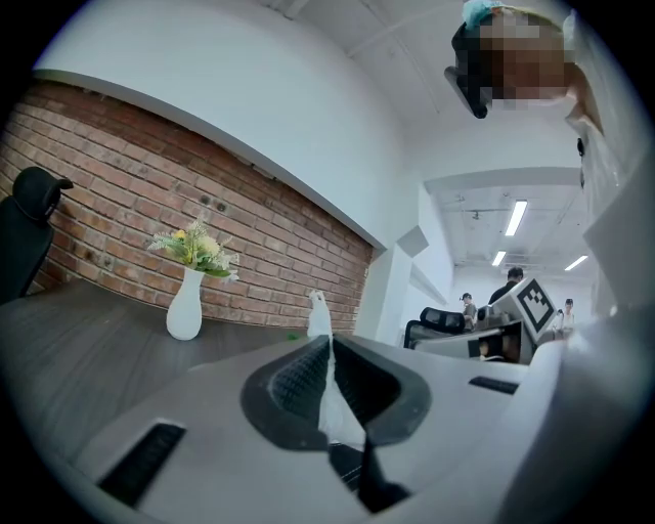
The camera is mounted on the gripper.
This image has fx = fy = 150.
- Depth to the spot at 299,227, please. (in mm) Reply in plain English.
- The distance from the camera to the spot at 299,227 is 777 millimeters.
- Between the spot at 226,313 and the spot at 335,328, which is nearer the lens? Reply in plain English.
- Of the spot at 226,313 and the spot at 335,328, the one nearer the lens is the spot at 226,313.
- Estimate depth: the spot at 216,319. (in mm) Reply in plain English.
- Relative to the camera, the spot at 216,319 sits at a depth of 525 millimeters.
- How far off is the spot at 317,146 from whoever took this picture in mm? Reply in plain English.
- The range from the camera to the spot at 317,146 is 654 millimeters.
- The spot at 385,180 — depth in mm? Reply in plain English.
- The depth of the spot at 385,180 is 1092 millimeters.
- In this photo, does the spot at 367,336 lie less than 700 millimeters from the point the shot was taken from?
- No.
